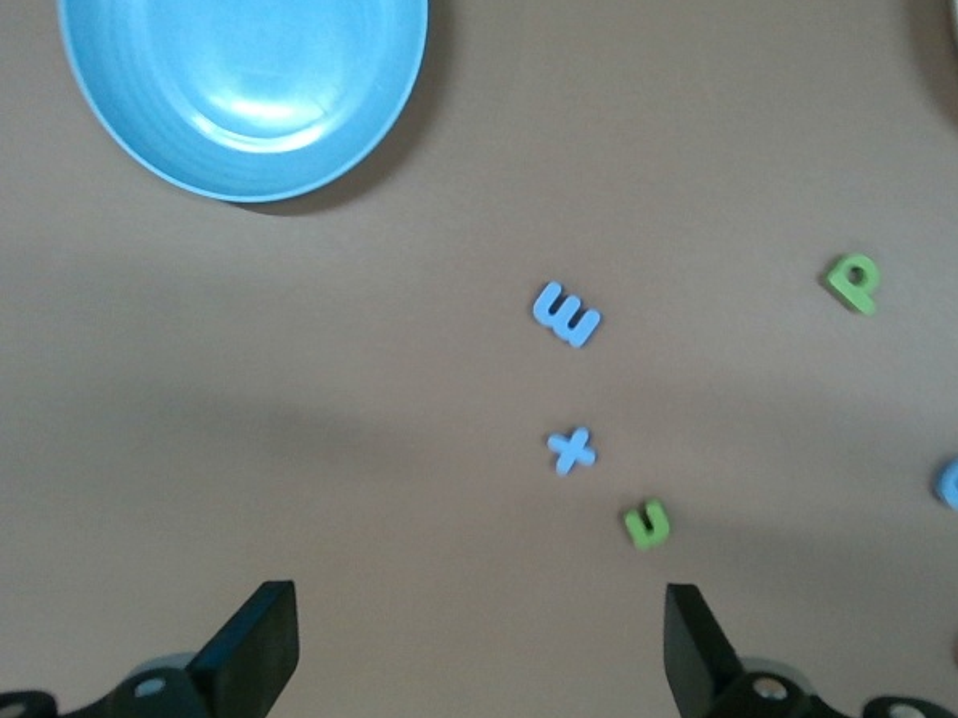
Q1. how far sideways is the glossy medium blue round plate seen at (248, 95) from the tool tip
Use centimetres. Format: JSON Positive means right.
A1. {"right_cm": -14.4}

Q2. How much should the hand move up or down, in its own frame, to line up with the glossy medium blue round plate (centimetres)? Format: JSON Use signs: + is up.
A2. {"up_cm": 20.8}

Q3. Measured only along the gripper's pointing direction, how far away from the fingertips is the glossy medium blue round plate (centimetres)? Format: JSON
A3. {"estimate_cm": 20.6}

